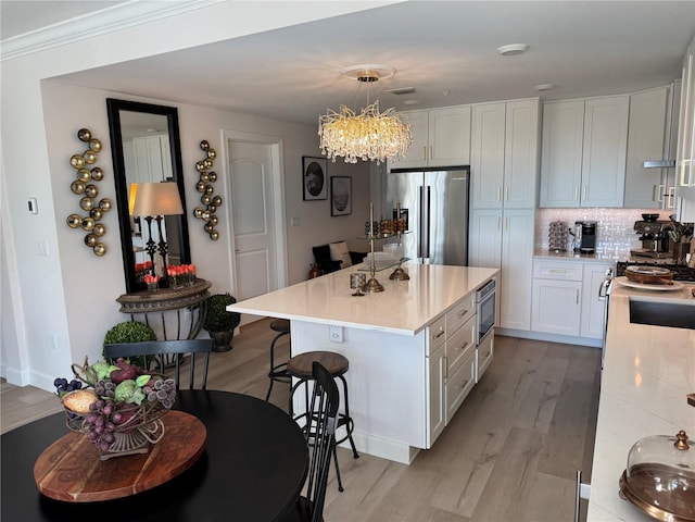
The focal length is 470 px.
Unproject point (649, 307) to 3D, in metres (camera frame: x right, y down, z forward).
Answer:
(1.82, 0.28, 2.84)

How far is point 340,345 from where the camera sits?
280 centimetres

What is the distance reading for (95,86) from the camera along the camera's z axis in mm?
3607

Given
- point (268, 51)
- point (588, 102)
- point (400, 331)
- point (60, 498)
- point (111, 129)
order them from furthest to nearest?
point (588, 102) → point (111, 129) → point (268, 51) → point (400, 331) → point (60, 498)

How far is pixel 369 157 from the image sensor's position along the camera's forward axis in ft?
11.5

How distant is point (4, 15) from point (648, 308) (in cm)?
422

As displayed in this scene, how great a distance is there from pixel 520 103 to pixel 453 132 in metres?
0.70

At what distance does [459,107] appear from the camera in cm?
481

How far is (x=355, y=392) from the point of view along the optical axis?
279 cm

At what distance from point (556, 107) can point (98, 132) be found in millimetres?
4179

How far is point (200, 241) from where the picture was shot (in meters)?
4.71

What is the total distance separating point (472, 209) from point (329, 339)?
273cm

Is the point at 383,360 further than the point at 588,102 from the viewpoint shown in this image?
No

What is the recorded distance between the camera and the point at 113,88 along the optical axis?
146 inches

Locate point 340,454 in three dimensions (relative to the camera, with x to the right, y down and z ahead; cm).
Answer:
(-4, 115, 282)

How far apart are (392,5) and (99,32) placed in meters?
1.92

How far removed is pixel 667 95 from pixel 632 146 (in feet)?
1.63

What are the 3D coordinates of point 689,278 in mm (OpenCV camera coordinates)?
(2321, 122, 3209)

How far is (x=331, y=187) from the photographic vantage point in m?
6.79

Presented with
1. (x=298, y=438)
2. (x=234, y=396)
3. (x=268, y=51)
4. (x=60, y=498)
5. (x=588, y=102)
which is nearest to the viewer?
(x=60, y=498)

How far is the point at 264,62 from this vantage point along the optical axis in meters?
3.00

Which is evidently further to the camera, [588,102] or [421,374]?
[588,102]

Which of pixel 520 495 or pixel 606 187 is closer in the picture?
pixel 520 495
